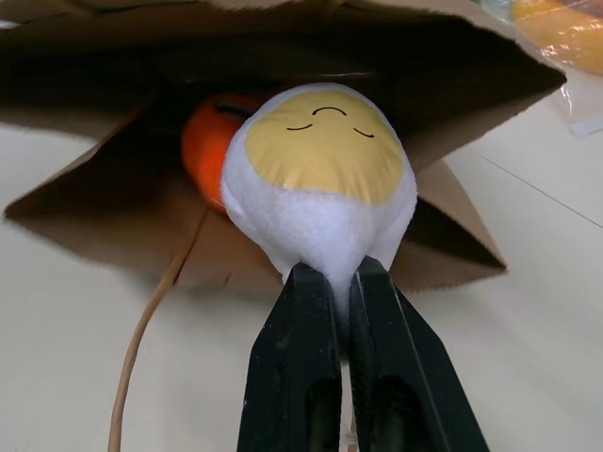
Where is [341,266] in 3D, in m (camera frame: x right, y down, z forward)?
(0.010, 0.009, 0.082)

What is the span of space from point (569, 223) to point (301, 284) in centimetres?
23.1

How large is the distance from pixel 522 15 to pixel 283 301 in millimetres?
400

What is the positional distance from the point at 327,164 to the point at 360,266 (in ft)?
0.089

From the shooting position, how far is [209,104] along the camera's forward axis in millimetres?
167

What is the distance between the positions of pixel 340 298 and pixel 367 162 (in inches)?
1.50

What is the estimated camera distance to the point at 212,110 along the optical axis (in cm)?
16.5

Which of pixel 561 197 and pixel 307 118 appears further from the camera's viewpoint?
pixel 561 197

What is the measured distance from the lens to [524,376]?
0.174 metres

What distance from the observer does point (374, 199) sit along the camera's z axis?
0.092m

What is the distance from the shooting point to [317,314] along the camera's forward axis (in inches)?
2.72

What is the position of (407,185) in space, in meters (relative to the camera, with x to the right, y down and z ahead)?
(0.031, -0.011, 0.105)

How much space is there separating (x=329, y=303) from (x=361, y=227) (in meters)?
0.022

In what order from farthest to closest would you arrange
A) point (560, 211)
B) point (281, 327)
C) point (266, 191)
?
point (560, 211), point (266, 191), point (281, 327)

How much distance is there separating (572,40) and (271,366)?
1.308 feet

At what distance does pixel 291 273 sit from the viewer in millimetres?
82

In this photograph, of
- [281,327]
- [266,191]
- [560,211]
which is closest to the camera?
[281,327]

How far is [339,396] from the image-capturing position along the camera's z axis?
0.201 feet

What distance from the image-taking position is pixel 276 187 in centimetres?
9.5

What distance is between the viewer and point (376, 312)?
2.72 inches

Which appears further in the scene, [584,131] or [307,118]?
[584,131]

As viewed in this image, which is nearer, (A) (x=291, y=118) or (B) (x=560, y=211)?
(A) (x=291, y=118)

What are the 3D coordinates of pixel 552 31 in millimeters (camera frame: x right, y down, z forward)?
(227, -173, 326)
